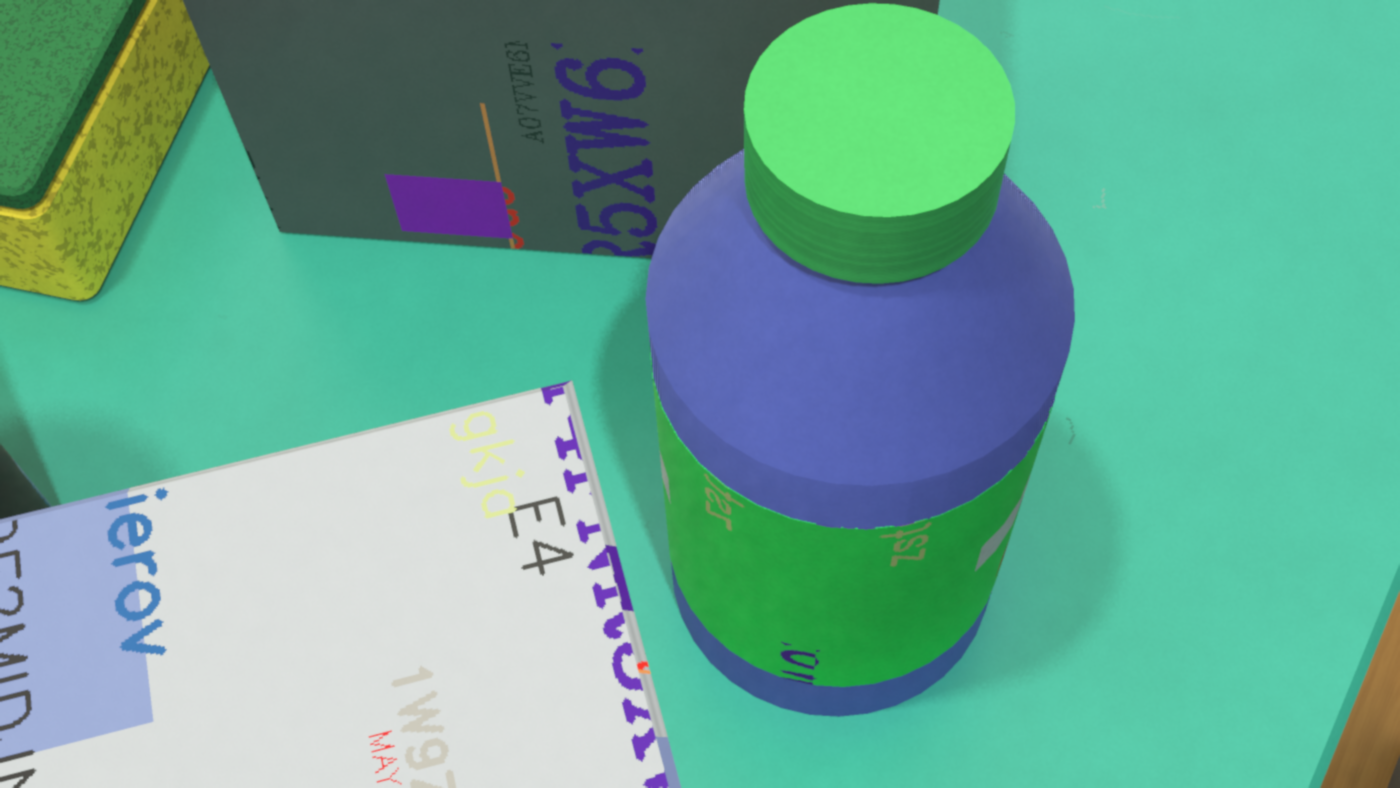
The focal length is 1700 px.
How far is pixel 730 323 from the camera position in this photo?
20.6 centimetres

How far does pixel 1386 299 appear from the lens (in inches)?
12.67

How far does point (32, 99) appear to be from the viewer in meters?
0.306

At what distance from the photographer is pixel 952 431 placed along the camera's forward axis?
0.206 m

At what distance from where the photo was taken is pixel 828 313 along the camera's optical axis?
197 millimetres

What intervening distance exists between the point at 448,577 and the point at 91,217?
22.8 centimetres

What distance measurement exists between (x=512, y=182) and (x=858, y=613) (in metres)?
0.113

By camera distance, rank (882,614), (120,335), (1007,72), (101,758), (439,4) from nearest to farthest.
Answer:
(101,758) < (882,614) < (439,4) < (120,335) < (1007,72)

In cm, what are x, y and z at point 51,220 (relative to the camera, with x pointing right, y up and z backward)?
(-11.7, 3.1, -30.6)

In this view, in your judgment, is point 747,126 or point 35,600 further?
point 747,126

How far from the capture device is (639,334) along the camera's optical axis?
1.056ft

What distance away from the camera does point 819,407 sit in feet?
0.668

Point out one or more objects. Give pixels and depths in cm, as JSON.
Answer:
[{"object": "bottle", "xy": [854, 363], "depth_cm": 20.0}]

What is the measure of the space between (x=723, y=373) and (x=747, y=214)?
20 millimetres

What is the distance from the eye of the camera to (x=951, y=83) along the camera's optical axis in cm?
19.0

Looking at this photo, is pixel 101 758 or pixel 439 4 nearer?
pixel 101 758

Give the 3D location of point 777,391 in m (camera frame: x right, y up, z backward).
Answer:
(0.009, 0.000, -0.205)

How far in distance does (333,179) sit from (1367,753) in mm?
976
